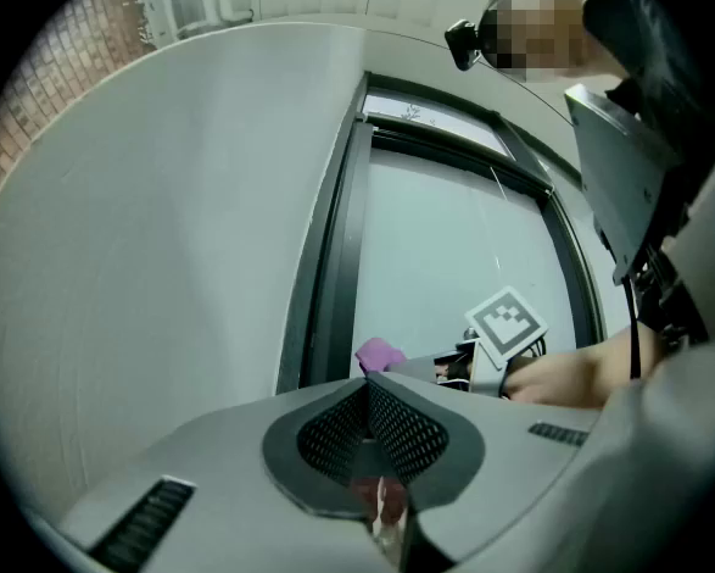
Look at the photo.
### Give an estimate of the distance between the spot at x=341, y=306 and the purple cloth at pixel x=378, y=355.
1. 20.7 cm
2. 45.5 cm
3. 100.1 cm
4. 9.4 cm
4

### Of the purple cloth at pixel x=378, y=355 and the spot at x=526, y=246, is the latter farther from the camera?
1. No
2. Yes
2

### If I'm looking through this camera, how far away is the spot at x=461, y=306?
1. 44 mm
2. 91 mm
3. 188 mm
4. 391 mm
4

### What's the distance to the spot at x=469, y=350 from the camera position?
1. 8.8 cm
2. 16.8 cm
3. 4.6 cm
2

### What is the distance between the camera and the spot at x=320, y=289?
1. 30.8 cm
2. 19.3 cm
1

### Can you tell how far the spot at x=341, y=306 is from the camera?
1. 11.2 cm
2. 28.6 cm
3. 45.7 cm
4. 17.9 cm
2

